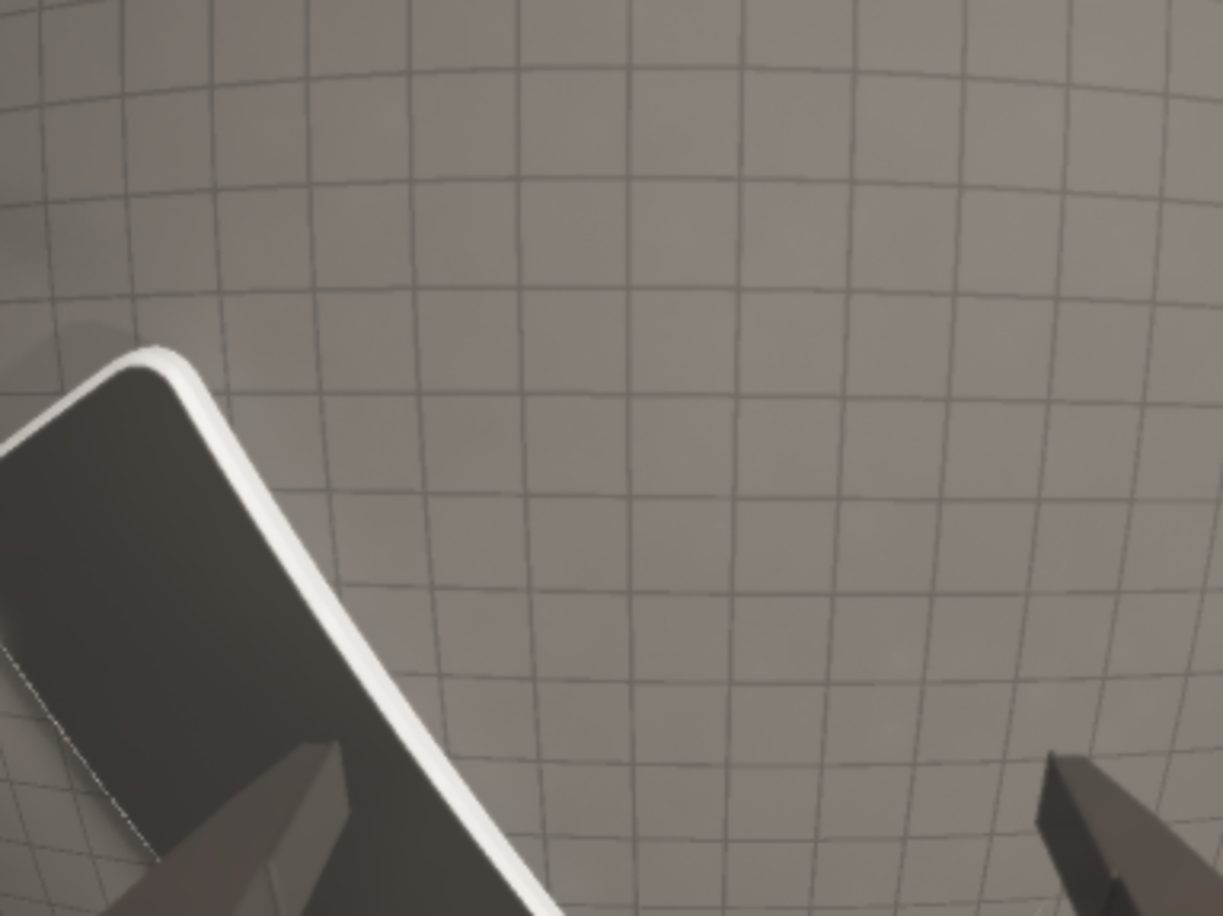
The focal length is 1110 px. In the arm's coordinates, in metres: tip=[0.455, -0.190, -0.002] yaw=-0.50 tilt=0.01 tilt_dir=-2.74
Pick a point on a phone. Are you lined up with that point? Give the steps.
Phone: at (225, 681)
Going straight down, the gripper lands at: (697, 566)
Offset right in the image ≈ -0.091 m
Offset up in the image ≈ -0.025 m
Image right, in the arm's axes = (cos(yaw), sin(yaw)) = (cos(-0.50), sin(-0.50)) = (0.878, -0.479)
Image up, in the arm's axes = (-sin(yaw), cos(yaw)) = (0.479, 0.878)
Move = offset right × image right + offset up × image up = -0.091 × (0.878, -0.479) + (-0.025) × (0.479, 0.878) = (-0.092, 0.022) m
Target = tip + move = (0.455, -0.190) + (-0.092, 0.022) = (0.363, -0.168) m
Distance to move = √((-0.092)² + 0.022²) = 0.095 m
Lined up (within 0.02 m)? 0.095 ≥ 0.02, so no
